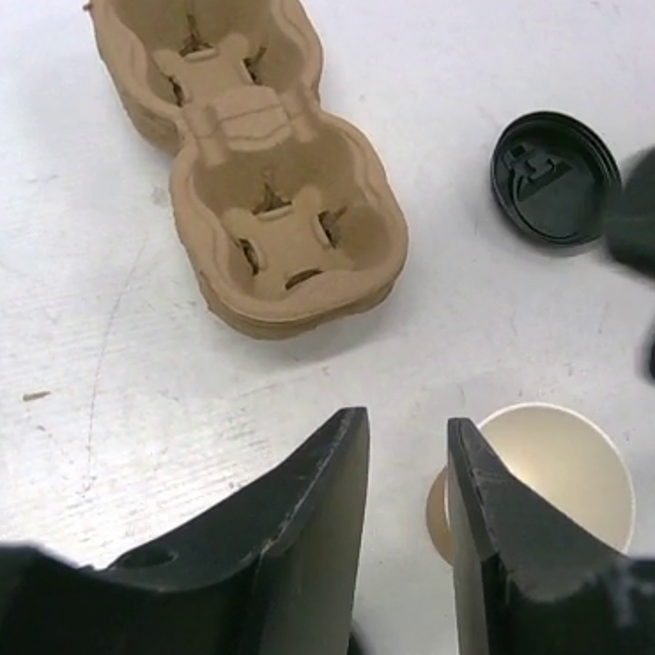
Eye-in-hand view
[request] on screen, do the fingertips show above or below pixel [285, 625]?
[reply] The fingertips appear above pixel [285, 625] in the shot.
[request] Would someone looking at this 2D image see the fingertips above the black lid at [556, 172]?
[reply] No.
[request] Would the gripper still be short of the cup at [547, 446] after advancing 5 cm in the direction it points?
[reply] Yes
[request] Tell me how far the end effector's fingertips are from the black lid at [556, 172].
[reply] Roughly 34.8 cm.
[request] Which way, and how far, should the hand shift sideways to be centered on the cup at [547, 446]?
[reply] 6.3 cm right, more or less.
